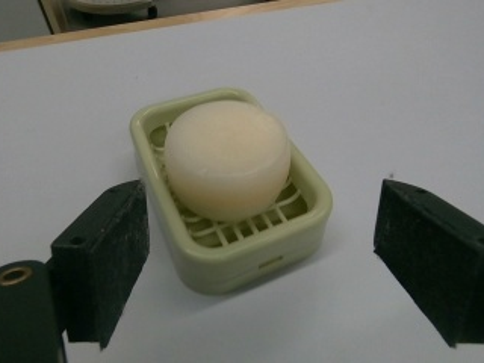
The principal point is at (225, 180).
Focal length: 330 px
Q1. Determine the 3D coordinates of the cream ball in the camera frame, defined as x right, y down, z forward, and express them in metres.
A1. (0.001, -0.016, 0.161)

